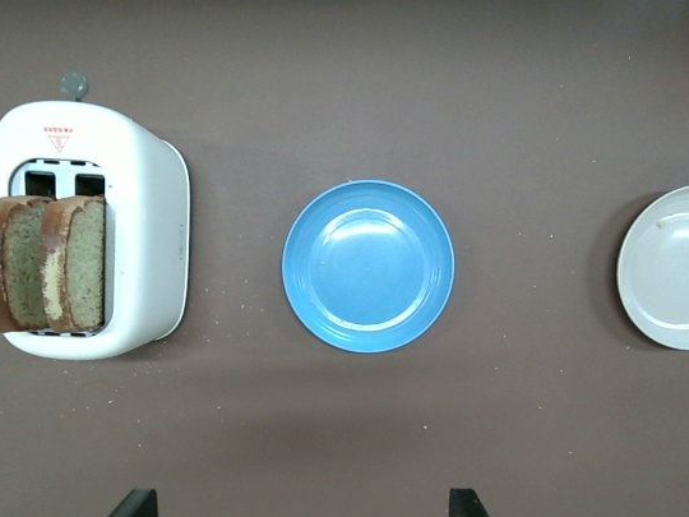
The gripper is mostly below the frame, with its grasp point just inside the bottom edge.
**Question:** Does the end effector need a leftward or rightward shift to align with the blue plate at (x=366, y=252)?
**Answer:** right

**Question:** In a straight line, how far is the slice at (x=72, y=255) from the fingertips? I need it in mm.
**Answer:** approx. 290 mm

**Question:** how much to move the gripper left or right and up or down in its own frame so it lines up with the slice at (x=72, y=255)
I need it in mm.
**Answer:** 185 mm left; 86 mm up

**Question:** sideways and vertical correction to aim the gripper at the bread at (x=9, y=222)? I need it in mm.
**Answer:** 227 mm left; 110 mm up

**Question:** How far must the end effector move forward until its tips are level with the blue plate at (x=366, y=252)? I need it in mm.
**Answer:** approx. 430 mm

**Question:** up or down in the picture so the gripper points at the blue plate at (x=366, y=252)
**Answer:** up

